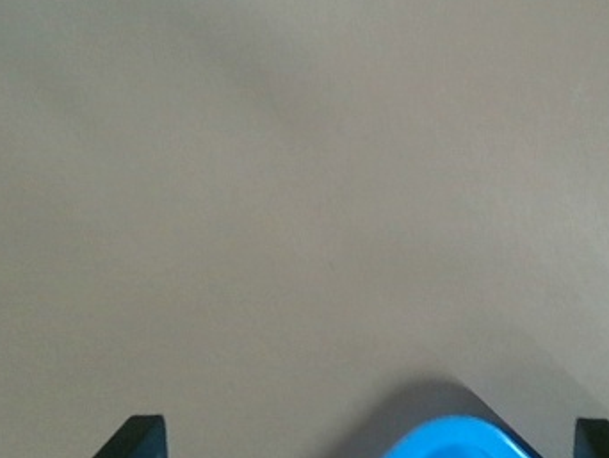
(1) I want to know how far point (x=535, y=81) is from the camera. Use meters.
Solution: 0.339
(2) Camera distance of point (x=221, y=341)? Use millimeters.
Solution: 388
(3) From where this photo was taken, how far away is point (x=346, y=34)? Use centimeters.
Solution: 34.6
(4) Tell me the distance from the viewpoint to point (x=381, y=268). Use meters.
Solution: 0.369
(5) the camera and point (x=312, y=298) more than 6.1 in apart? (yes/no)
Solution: yes
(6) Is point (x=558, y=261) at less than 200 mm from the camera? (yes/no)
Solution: no
